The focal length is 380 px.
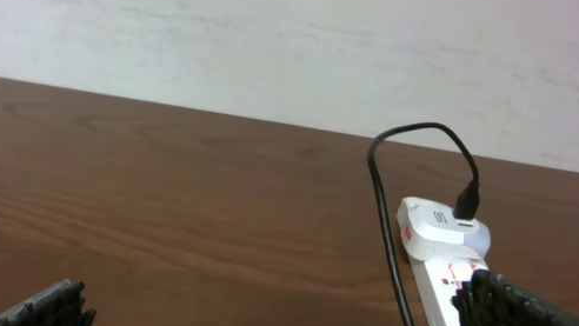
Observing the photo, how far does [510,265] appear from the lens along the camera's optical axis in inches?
15.39

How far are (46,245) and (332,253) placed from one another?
0.259m

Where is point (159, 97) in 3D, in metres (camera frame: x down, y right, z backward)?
(-0.108, -0.214, -0.615)

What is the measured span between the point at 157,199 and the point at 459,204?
0.297 meters

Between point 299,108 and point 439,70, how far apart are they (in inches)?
8.41

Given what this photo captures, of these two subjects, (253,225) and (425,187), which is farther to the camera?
(425,187)

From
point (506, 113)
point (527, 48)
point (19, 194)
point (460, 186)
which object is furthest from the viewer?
point (506, 113)

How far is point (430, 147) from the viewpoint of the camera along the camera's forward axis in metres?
0.616

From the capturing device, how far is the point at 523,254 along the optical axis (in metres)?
0.408

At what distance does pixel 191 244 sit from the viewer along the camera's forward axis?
347 mm

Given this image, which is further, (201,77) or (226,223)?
(201,77)

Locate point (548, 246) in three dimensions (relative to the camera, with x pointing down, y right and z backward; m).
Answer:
(0.090, 0.279, -0.427)

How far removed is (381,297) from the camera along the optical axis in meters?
0.327

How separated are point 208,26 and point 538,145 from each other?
542mm

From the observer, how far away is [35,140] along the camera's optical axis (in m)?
0.467

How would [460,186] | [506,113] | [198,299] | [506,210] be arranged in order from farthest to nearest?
[506,113] > [460,186] > [506,210] > [198,299]

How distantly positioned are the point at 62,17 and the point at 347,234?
1.739ft

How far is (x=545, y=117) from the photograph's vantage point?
0.604m

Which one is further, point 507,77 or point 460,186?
point 507,77

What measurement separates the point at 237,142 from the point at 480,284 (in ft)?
1.529

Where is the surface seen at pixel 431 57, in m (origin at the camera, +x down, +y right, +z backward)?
(-0.153, 0.205, -0.572)

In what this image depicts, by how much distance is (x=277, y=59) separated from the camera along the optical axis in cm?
58.2

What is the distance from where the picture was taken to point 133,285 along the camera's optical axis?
0.967 ft
